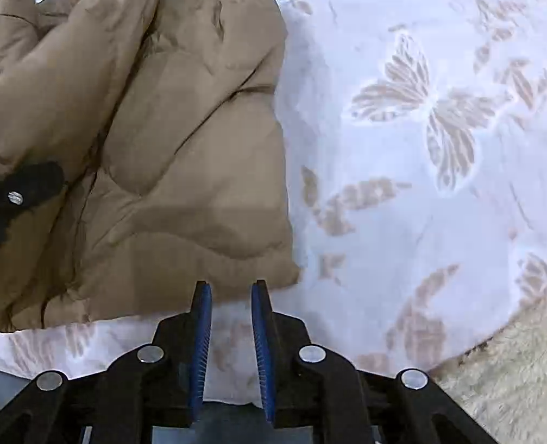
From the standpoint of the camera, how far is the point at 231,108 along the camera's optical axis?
0.20 metres

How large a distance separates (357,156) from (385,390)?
0.502 ft

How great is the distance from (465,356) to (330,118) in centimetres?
17.1

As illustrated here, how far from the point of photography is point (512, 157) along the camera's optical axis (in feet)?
0.56

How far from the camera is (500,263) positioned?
157 millimetres

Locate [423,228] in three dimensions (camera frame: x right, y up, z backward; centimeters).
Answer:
(8.5, -0.4, -17.5)

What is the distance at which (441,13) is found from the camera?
22.6 cm

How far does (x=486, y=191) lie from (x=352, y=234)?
8.9 centimetres

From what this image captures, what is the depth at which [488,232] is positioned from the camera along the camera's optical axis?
163 millimetres

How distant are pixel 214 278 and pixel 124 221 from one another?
6.7 cm

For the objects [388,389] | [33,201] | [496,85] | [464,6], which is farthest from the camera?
[464,6]

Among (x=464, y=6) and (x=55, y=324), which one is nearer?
(x=55, y=324)

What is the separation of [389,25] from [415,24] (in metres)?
0.02

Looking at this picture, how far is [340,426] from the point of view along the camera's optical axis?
5.6 cm

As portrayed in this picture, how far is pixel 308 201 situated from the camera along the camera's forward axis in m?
0.20

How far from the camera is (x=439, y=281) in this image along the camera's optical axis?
0.17 metres

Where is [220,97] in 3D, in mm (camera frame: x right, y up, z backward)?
(-31, 76, -193)

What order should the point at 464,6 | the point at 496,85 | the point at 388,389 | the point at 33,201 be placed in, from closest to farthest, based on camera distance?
the point at 388,389 → the point at 33,201 → the point at 496,85 → the point at 464,6

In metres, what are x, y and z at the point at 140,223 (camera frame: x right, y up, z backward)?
(-0.079, -0.002, -0.189)

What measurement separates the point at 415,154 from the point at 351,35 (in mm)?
123

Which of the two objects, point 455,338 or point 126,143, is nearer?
point 455,338

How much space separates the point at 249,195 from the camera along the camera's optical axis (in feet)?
0.59
